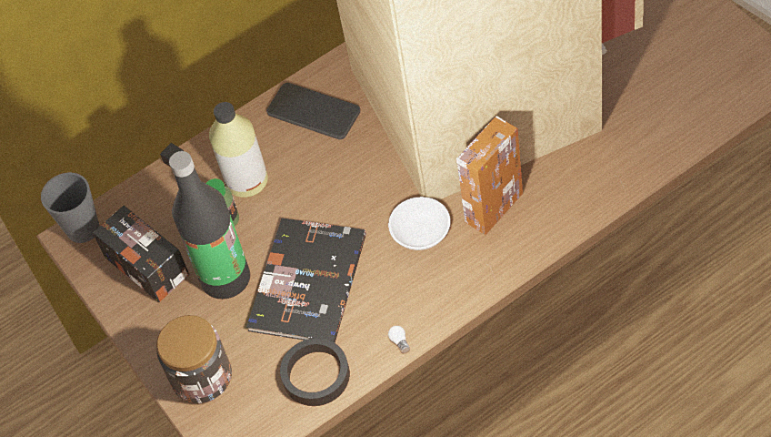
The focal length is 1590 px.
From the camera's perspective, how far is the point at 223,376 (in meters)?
2.23

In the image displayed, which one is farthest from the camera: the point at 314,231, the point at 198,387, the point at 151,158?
the point at 151,158

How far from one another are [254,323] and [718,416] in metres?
1.12

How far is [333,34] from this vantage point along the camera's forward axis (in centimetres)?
305.9

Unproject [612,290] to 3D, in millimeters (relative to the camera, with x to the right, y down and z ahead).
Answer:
(457, 145, 3198)

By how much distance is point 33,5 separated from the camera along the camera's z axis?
2543 mm

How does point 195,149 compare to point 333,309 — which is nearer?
point 333,309

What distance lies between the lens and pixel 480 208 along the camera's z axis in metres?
2.30

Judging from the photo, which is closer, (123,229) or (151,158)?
(123,229)

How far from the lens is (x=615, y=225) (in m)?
2.36

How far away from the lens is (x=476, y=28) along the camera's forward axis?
212.2cm

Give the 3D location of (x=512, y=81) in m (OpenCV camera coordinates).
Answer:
(0.179, -0.193, 2.244)

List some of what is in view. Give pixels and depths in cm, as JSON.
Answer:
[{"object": "phone", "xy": [314, 110], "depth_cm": 251.0}, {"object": "box", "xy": [141, 253], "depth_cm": 232.1}]

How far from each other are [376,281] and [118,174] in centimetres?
80.5

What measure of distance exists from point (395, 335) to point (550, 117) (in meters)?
0.40

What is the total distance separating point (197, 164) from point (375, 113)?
291 millimetres

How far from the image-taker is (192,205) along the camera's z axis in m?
2.17

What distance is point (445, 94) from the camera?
2.20 meters
